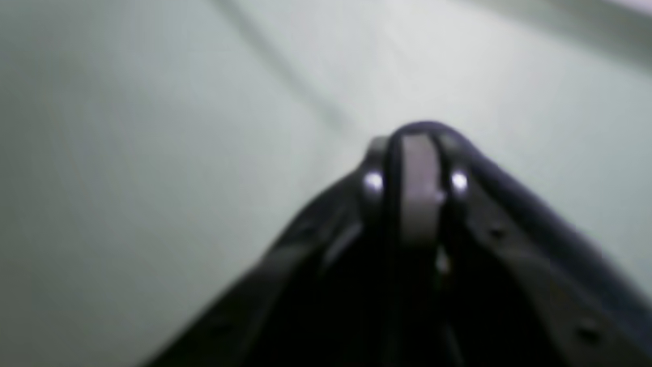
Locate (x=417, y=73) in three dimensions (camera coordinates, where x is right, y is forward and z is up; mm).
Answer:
(71, 332, 85)

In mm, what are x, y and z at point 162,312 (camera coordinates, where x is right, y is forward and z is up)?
(-87, 258, -71)

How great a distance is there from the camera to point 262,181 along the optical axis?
0.959ft

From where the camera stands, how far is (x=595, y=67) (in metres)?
0.336

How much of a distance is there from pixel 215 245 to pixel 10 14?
0.226 meters

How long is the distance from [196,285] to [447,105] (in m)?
0.206

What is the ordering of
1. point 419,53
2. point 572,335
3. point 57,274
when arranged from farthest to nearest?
1. point 419,53
2. point 57,274
3. point 572,335

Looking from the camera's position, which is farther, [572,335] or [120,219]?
[120,219]

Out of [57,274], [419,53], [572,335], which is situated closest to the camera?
[572,335]

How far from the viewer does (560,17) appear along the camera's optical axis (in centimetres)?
36.2

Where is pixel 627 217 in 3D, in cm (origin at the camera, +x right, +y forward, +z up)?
(21.1, 27.7, -2.4)

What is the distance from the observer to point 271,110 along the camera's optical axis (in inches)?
12.44

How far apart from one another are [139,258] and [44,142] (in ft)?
0.329

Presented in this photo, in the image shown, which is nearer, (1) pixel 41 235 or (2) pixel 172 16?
(1) pixel 41 235

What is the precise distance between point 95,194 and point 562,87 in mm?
336

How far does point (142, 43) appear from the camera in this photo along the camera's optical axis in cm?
33.9

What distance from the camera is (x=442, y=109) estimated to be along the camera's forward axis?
0.317 meters

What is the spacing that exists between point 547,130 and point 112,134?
298 millimetres

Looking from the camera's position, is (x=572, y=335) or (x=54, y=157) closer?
(x=572, y=335)

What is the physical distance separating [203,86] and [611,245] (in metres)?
0.301

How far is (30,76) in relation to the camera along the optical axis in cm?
32.5

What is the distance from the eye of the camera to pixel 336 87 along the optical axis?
32.5cm

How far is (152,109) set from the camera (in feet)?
1.035
